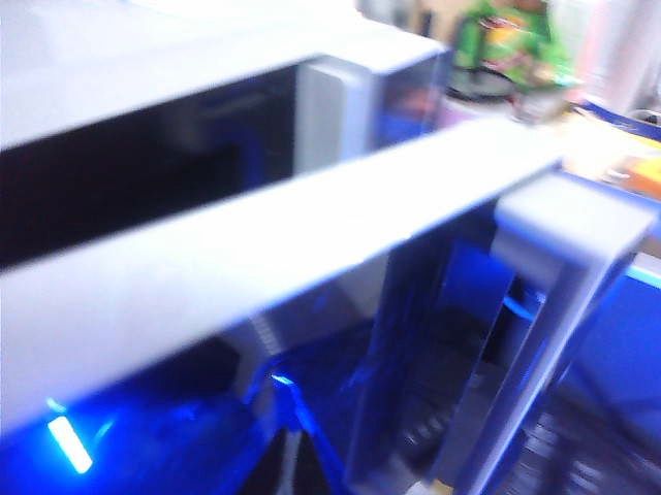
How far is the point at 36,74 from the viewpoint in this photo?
15.2 centimetres

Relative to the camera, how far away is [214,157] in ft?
0.605

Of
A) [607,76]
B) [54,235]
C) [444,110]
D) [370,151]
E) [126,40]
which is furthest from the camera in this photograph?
[607,76]

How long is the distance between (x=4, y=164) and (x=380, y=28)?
0.651 feet

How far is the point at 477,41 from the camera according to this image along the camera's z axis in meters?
0.810

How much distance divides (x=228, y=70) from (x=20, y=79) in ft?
0.221

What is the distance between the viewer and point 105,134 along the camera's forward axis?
0.139 m

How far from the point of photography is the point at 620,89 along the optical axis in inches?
36.73

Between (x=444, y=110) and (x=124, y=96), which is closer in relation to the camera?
(x=124, y=96)

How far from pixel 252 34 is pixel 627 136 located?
668 millimetres

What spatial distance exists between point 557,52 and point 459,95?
21.0 cm

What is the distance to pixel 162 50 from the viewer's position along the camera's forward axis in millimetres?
185

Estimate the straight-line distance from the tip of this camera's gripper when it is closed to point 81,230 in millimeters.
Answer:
100

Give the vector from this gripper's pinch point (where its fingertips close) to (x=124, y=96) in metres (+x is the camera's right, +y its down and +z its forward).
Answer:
(-0.058, -0.086, 0.053)

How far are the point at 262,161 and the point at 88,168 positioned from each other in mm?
85

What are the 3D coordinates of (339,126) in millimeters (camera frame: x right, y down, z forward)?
(0, -58, 221)

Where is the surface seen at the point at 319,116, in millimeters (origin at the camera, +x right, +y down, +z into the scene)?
(-9, -63, 222)

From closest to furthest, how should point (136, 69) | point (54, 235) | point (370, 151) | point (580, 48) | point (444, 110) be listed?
point (54, 235) → point (136, 69) → point (370, 151) → point (444, 110) → point (580, 48)

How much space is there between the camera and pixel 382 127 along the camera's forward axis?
9.02 inches

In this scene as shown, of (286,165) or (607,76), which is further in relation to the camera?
(607,76)

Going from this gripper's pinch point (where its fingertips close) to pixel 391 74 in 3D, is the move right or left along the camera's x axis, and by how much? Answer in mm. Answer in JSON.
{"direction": "right", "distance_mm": 33}

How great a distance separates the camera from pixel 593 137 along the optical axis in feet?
2.214

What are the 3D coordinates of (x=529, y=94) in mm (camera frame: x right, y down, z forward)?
(343, -279, 851)

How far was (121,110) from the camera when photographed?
140 mm

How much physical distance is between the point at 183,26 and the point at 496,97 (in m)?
0.647

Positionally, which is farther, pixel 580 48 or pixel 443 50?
pixel 580 48
